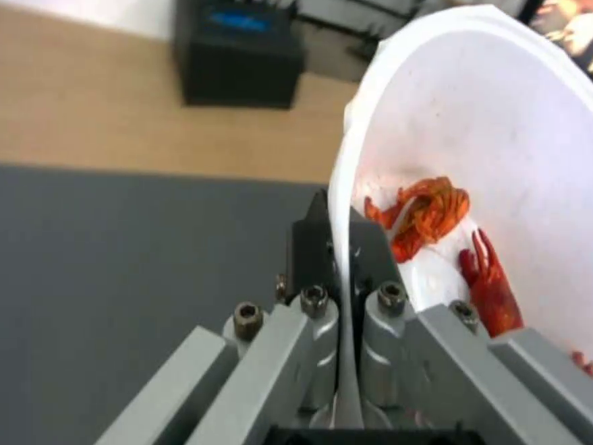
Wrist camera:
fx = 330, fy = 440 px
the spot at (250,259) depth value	425 millimetres
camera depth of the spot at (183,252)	399 millimetres
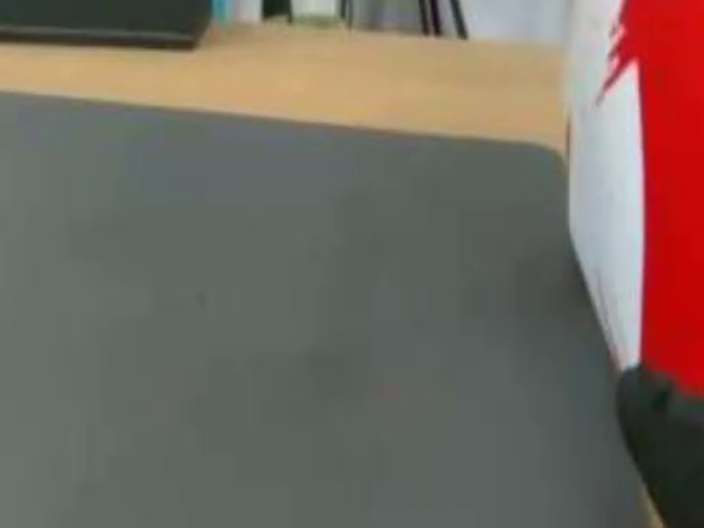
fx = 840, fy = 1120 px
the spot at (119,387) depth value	344 millimetres
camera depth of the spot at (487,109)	671 millimetres
